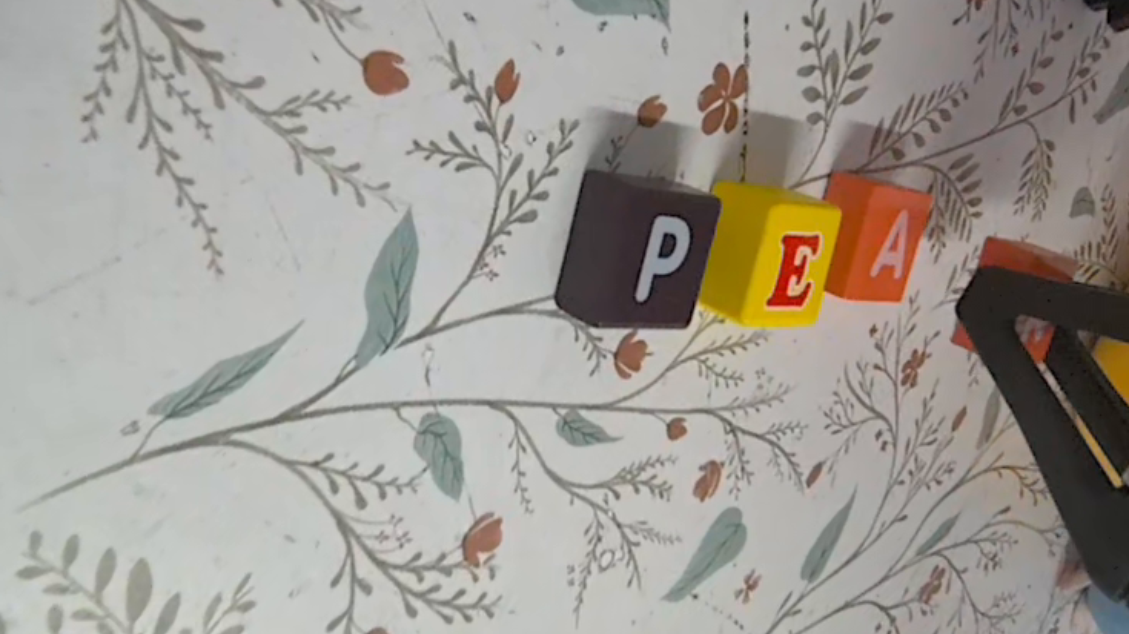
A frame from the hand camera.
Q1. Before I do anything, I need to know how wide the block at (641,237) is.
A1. Approx. 3.1 centimetres

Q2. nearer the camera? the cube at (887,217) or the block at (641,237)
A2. The block

